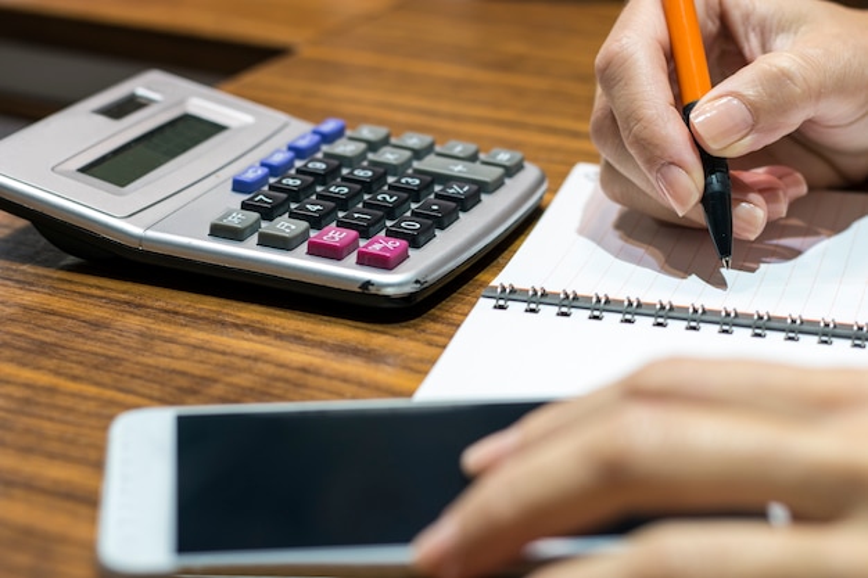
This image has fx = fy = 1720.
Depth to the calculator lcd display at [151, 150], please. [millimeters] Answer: The distance between the lens and the calculator lcd display at [151, 150] is 491 mm.
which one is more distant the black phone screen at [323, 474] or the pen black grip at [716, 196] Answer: Between the black phone screen at [323, 474] and the pen black grip at [716, 196], the one lying at greater depth is the pen black grip.
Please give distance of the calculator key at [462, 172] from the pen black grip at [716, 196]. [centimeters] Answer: Measured in 3D, the distance from the calculator key at [462, 172] to the pen black grip at [716, 196] is 7.3 cm.
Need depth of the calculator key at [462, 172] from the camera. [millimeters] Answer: Seen from the camera, the calculator key at [462, 172] lies at a depth of 480 mm.
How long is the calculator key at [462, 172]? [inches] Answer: Taking its longest dimension, the calculator key at [462, 172] measures about 1.0 in.
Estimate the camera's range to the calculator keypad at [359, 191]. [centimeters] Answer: In camera coordinates, the calculator keypad at [359, 191] has a depth of 46.6 cm.
